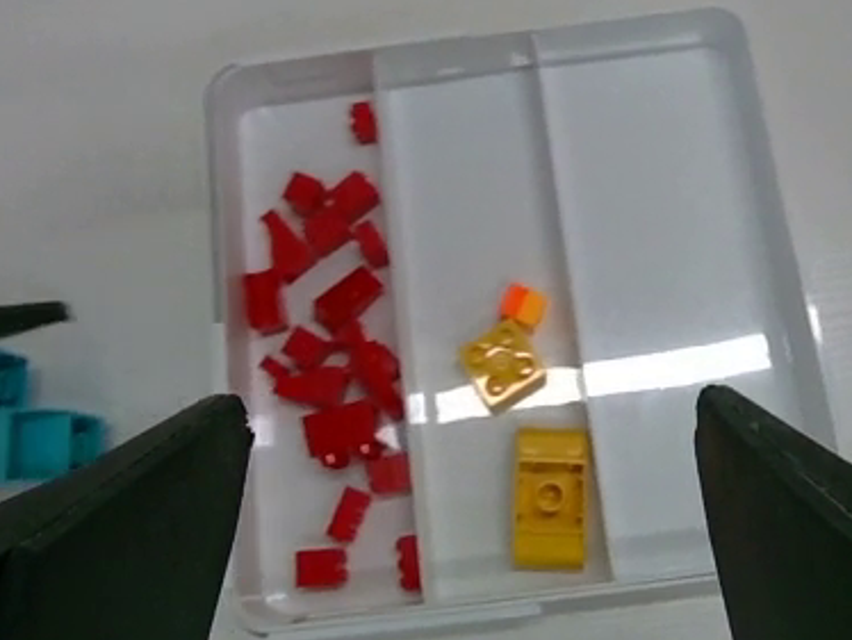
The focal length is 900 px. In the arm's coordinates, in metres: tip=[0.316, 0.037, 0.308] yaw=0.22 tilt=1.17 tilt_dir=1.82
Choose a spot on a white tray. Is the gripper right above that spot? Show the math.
White tray: pixel (584, 162)
Spot straight below the gripper: (532, 510)
Error right in the picture ≈ 0.029 m
Error up in the picture ≈ 0.172 m
Picture right, in the arm's axes = (cos(yaw), sin(yaw)) = (cos(0.22), sin(0.22)) = (0.976, 0.218)
Picture up, in the arm's axes = (-sin(yaw), cos(yaw)) = (-0.218, 0.976)
Move = error right × picture right + error up × picture up = 0.029 × (0.976, 0.218) + 0.172 × (-0.218, 0.976) = (-0.009, 0.174) m
Goal = tip + move = (0.316, 0.037) + (-0.009, 0.174) = (0.307, 0.211) m
Length of the move = √((-0.009)² + 0.174²) = 0.174 m
Lined up (within 0.02 m)? 0.174 ≥ 0.02, so no
